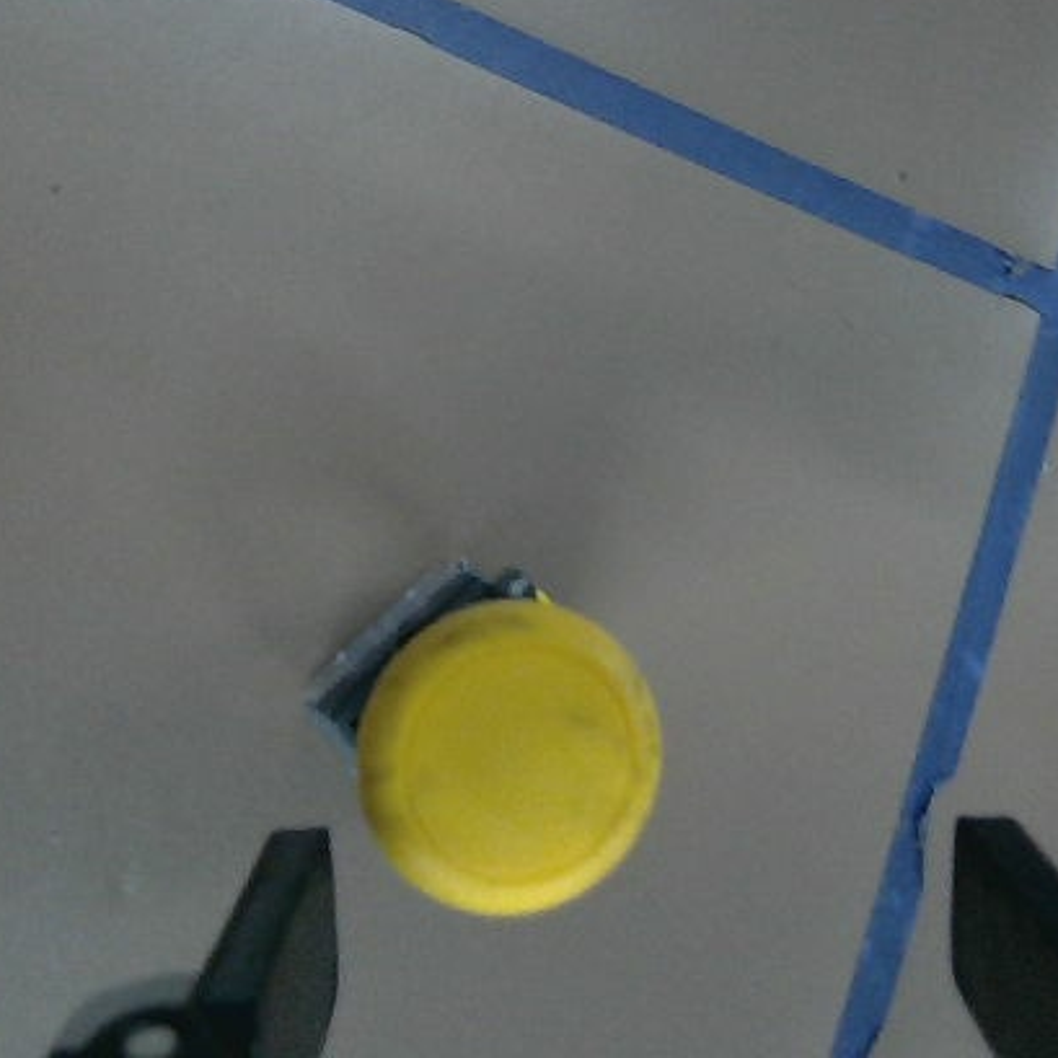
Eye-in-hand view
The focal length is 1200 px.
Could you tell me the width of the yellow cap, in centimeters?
4.0
